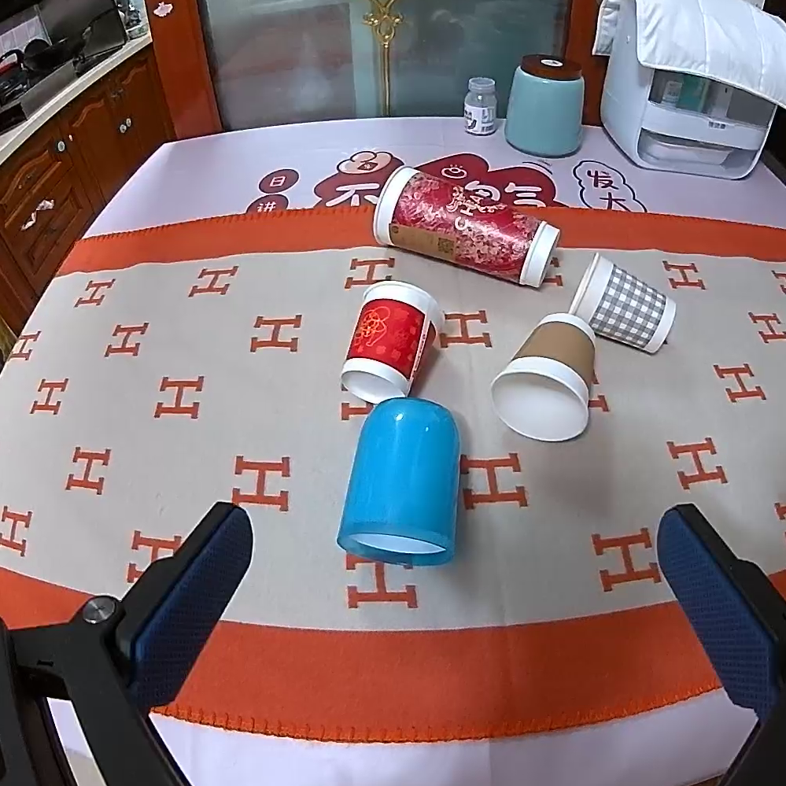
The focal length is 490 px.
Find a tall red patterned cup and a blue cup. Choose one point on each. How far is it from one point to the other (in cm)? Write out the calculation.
Tall red patterned cup: pixel (432, 215), depth ≈ 45.1 cm
Blue cup: pixel (405, 471), depth ≈ 29.8 cm
Gap across the image ≈ 21.3 cm
Depth gap = 45.1 - 29.8 = 15.3 cm
Straight-line distance = √(gap across the image² + depth gap²) = √(21.3² + 15.3²) = 26.2 cm
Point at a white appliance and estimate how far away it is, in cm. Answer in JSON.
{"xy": [702, 67], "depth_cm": 49.2}
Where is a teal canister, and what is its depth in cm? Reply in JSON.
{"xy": [545, 98], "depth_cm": 59.5}
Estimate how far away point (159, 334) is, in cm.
43.7
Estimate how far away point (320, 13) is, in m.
0.622
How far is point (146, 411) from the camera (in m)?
0.383
